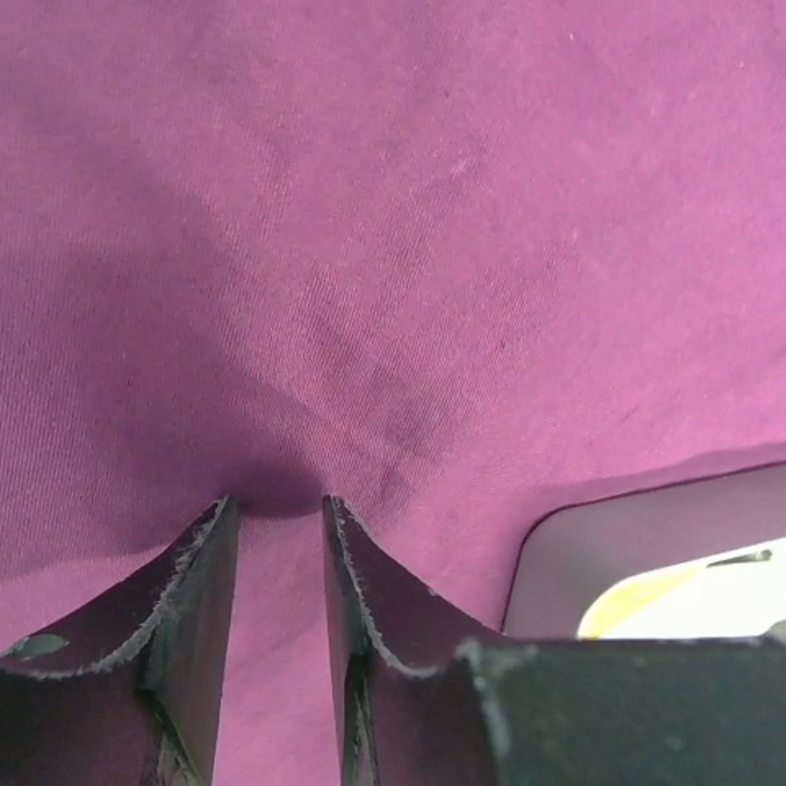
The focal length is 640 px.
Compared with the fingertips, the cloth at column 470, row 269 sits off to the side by 4.2 cm to the right.
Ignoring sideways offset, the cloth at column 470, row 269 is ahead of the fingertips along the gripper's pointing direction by 3.1 cm.
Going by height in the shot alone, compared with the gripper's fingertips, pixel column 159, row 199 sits higher.
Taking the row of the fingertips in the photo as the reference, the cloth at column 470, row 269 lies above it.
